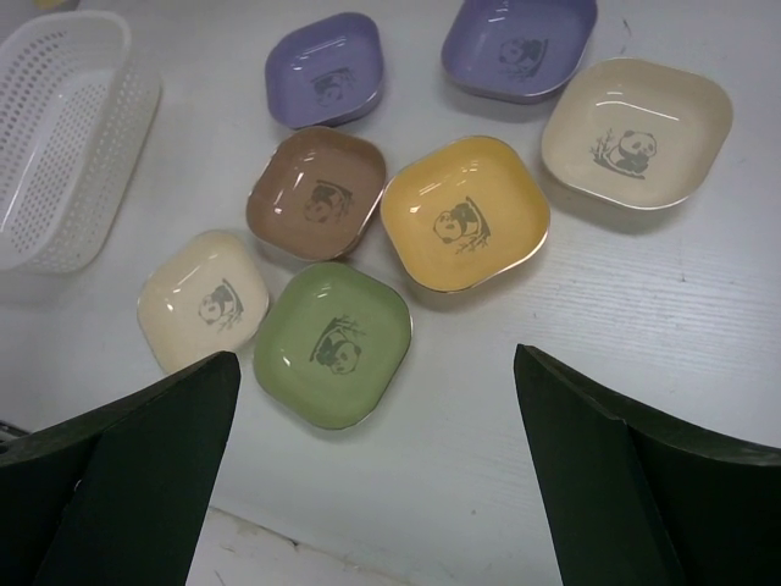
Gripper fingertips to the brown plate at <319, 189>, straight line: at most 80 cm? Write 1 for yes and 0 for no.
1
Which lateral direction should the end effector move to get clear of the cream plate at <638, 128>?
left
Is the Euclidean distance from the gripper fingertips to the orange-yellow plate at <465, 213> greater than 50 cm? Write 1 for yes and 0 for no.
0
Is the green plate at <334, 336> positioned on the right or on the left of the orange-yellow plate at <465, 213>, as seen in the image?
left
